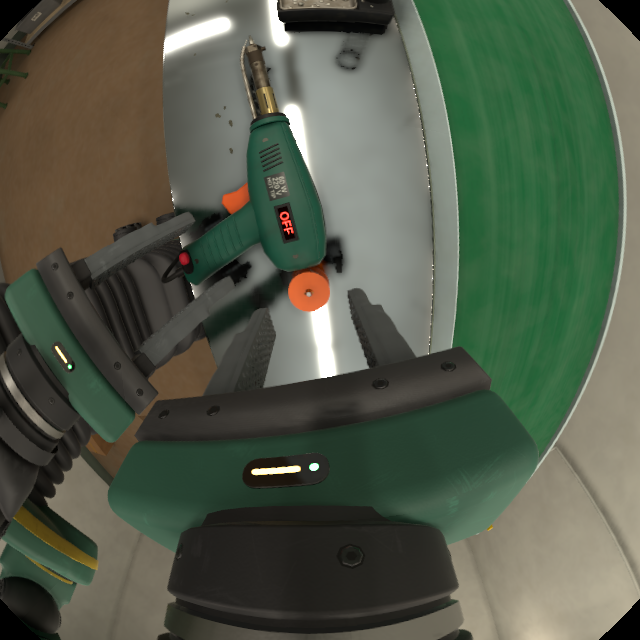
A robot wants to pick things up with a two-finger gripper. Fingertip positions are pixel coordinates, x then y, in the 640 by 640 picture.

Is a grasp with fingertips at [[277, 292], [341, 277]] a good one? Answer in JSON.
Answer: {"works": true}

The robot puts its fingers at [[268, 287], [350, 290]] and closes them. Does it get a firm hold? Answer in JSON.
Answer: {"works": true}

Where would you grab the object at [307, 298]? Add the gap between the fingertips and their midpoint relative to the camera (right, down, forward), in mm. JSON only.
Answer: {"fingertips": [[279, 296], [340, 273]], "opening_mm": 61, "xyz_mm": [-10, -33, 238]}

